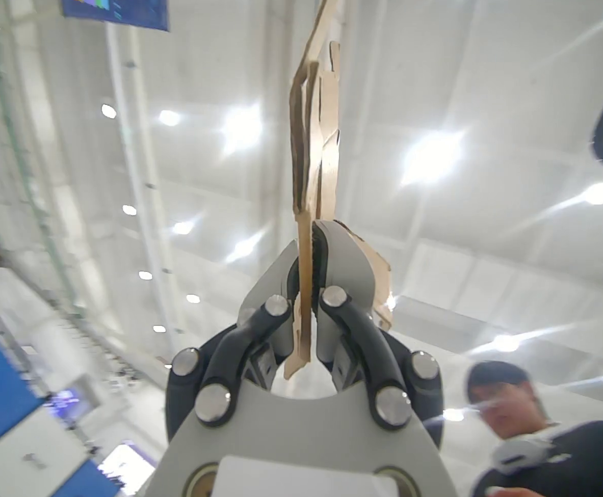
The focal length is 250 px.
[request] What's the distance to the spot at pixel (500,223) from the camera position? Tell me briefly.
[reply] Maybe 3.99 m.
[request] Estimate depth: the spot at pixel (181,80). Answer in a sentence.
[reply] That's 4.36 m.
[request] Depth to the spot at pixel (161,40), please. Tell me briefly.
[reply] Looks like 4.07 m.
[request] quick q: the spot at pixel (89,384) under 3 m from the cam? Answer yes or no.
[reply] No
[request] The spot at pixel (398,11) or the spot at pixel (260,156), farther from camera? Answer in a sentence.
[reply] The spot at pixel (260,156) is further.
[request] How far back from the lens is the spot at pixel (86,128)? Tell me briefly.
[reply] Around 5.02 m.
